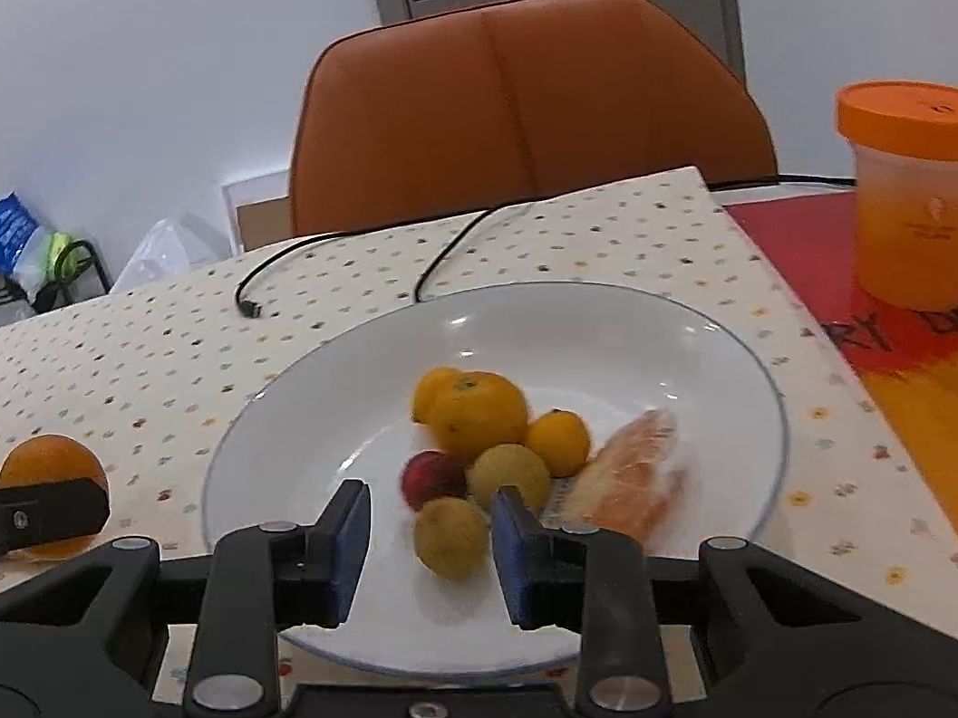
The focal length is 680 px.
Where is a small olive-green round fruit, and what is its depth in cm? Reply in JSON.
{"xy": [451, 532], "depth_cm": 19.9}
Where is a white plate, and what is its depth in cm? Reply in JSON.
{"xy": [607, 353], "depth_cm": 27.8}
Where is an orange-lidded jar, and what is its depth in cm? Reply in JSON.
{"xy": [930, 145], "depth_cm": 23.5}
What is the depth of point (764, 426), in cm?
19.8
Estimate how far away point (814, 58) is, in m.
1.10
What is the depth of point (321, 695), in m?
0.06
